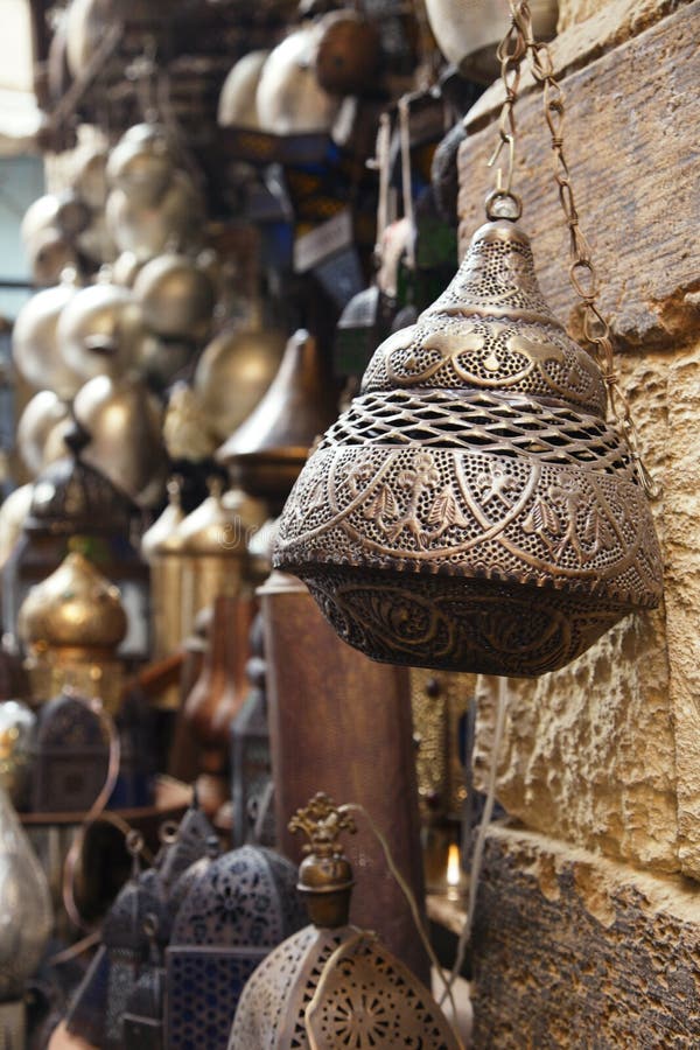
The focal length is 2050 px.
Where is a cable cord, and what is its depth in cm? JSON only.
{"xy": [482, 833], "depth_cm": 160.3}
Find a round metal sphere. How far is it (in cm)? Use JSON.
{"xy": [124, 435], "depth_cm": 400.1}
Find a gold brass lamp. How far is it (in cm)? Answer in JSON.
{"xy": [74, 634], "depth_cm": 318.8}
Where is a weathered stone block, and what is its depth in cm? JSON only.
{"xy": [622, 683], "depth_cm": 145.3}
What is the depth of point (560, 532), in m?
1.254
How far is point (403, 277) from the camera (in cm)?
198.7
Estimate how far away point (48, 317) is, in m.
4.311
